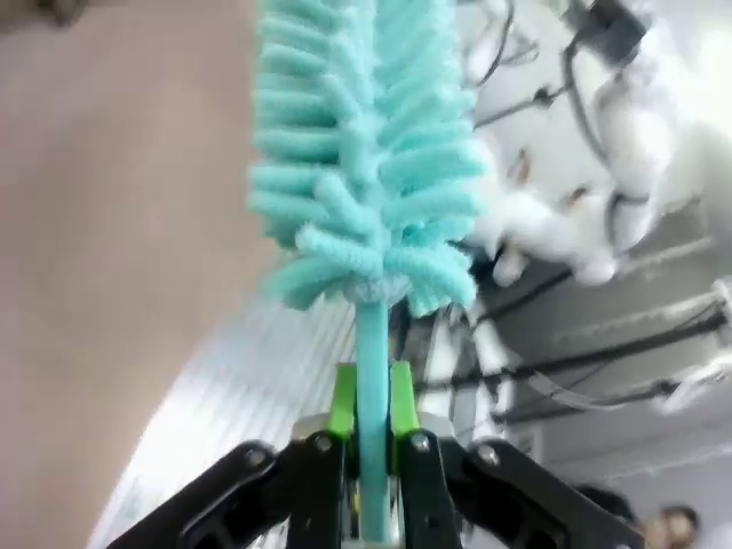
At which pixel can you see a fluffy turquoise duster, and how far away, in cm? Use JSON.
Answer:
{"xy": [364, 150], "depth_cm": 10.1}

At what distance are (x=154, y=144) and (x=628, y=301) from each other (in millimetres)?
3363

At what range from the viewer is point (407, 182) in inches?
4.27

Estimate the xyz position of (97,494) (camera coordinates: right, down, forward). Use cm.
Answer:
(-23.3, 18.6, 27.3)

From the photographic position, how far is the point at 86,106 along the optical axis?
13.93 inches

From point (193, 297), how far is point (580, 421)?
2.761 m

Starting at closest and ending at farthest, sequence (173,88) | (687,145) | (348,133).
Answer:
(348,133), (173,88), (687,145)

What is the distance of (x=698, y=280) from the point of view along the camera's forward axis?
258.0cm

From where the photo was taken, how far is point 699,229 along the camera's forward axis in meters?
2.795

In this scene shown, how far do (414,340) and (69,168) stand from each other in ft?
2.899

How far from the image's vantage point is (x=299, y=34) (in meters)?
0.102

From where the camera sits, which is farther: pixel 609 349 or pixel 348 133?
pixel 609 349

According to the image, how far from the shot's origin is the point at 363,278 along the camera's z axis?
0.358ft

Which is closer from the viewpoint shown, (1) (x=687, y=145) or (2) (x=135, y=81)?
(2) (x=135, y=81)

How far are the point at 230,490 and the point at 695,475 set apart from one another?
2.924 metres

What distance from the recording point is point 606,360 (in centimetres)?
47.8

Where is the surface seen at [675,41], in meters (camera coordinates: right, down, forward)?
(2.211, -1.710, 2.004)

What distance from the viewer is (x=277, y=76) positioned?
107 mm
